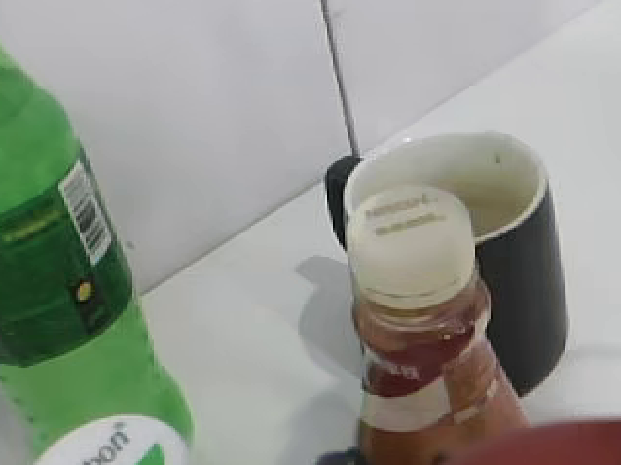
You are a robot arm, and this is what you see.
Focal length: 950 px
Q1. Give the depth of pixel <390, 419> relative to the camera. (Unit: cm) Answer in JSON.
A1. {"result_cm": 26.3}

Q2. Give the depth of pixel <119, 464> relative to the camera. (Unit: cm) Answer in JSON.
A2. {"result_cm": 17.9}

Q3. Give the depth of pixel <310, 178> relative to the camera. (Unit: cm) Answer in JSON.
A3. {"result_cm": 54.0}

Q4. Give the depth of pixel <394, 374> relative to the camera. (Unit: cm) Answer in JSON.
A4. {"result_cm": 25.5}

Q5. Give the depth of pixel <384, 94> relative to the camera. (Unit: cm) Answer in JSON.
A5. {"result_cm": 55.1}

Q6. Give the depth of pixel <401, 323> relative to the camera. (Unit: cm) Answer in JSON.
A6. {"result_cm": 24.5}

